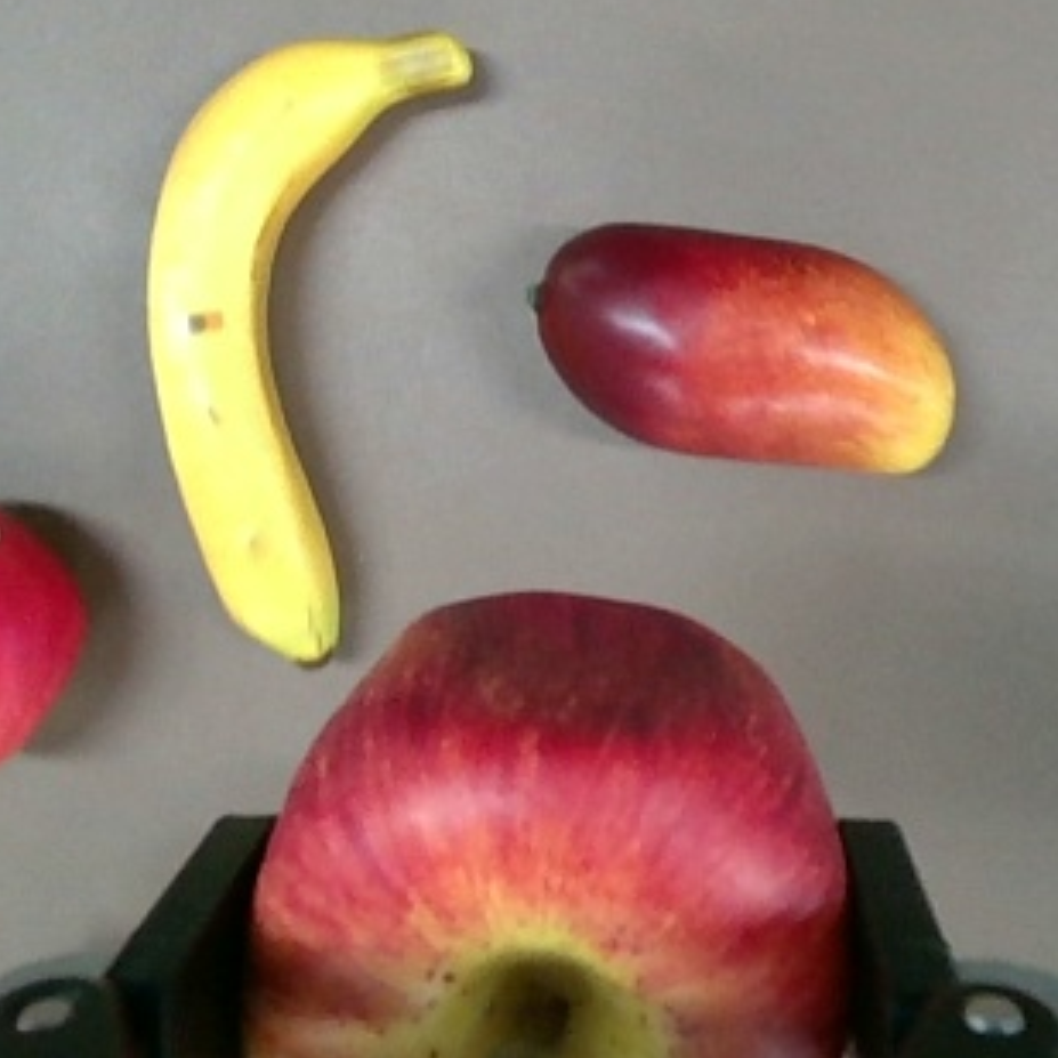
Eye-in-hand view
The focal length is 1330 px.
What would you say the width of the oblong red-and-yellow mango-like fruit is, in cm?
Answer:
6.0 cm
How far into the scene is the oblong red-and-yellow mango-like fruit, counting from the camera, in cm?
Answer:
35.6 cm
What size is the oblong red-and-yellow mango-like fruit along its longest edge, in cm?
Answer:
11.6 cm
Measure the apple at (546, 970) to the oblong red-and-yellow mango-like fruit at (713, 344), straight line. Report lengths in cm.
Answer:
24.0 cm
